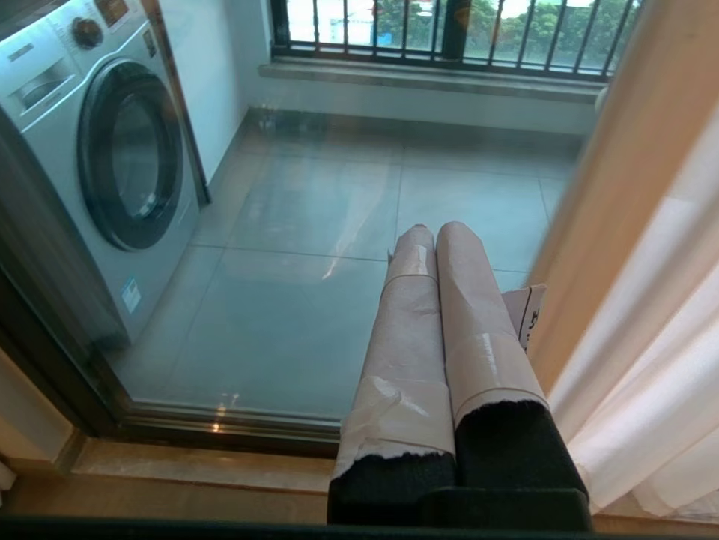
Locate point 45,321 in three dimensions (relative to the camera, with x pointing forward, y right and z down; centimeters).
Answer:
(87.2, -54.2, 8.9)

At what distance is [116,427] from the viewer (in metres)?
1.089

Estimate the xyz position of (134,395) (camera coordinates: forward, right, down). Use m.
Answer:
(1.116, -0.502, 0.282)

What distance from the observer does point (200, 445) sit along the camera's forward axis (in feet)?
3.675

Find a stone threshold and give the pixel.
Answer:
[200, 473]

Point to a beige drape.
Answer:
[633,164]

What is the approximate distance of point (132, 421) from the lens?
3.620 feet

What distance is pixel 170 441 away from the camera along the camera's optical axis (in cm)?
112.3

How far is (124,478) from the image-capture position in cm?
107.2

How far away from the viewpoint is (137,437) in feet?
3.670

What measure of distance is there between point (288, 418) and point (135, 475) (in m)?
0.346

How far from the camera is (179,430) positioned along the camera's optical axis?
3.625 feet

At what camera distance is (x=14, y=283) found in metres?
0.809
